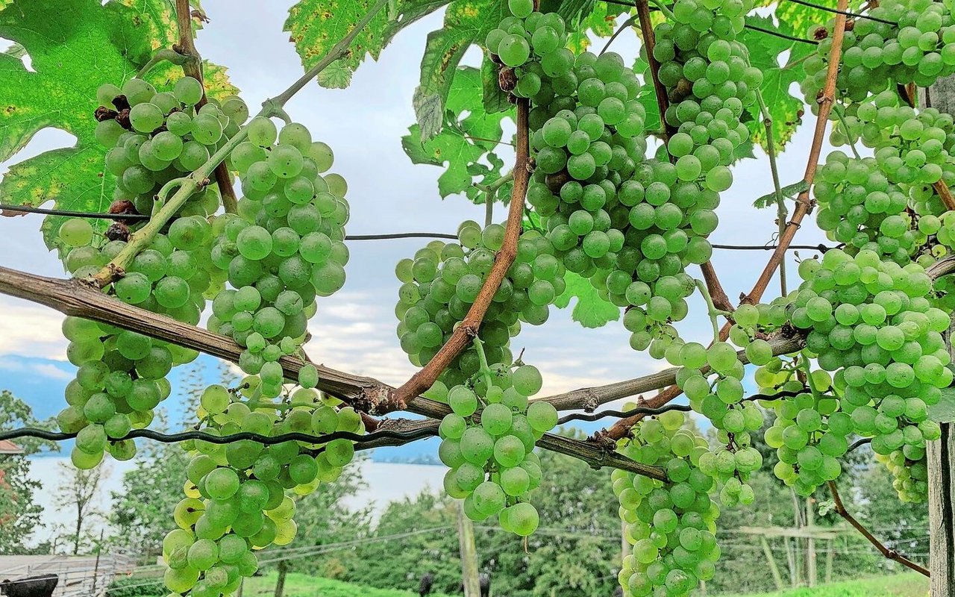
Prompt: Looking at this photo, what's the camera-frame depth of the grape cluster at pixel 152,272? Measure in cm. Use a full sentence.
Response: As far as I can tell, the grape cluster at pixel 152,272 is 33.9 cm from the camera.

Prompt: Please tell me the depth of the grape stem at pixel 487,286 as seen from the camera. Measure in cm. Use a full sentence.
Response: The camera sees the grape stem at pixel 487,286 at a depth of 37.4 cm.

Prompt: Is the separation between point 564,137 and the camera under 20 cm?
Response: no

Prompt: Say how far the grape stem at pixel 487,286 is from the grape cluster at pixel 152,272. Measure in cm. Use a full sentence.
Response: Taking depth into account, the grape stem at pixel 487,286 and the grape cluster at pixel 152,272 are 15.1 cm apart.

